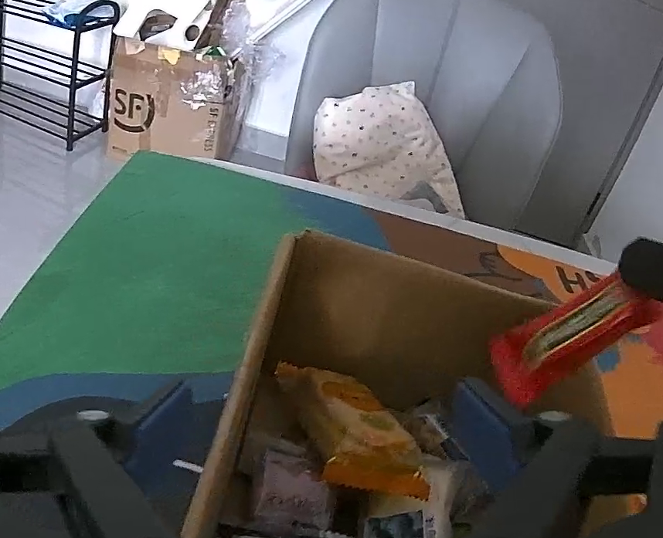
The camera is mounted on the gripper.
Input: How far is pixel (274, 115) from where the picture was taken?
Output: 194.3 centimeters
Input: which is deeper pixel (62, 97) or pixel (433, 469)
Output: pixel (62, 97)
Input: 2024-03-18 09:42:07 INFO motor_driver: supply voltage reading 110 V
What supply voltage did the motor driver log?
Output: The motor driver logged a supply voltage of 110 V.
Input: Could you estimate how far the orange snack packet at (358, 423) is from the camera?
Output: 24.0 centimeters
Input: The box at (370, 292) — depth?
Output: 28.4 centimeters
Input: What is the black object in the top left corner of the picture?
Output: A rack with shelves
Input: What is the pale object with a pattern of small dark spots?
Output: It is a cushion or cloth item resting on the grey chair.
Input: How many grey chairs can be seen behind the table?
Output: One chair
